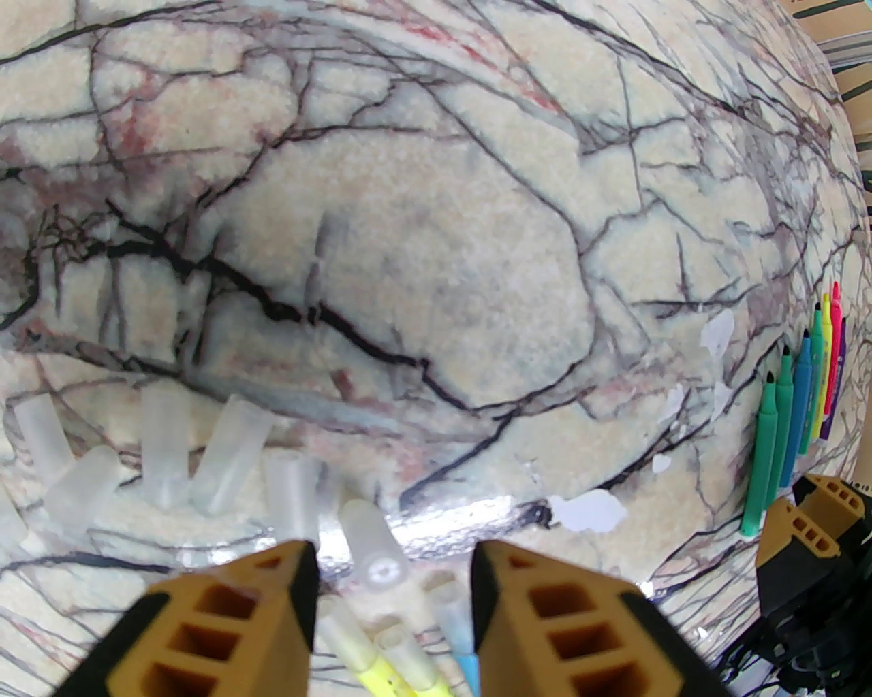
Q1. To give the yellow pen seen at 340,630 more sideways clearance from the green pen seen at 767,419, which way should the yellow pen seen at 340,630 be slid in the image, left or right?
A1. left

Q2. Someone behind the camera has a finger on the yellow pen seen at 340,630. Should I tell them to slide it right or left to reach the green pen seen at 767,419?
A2. right

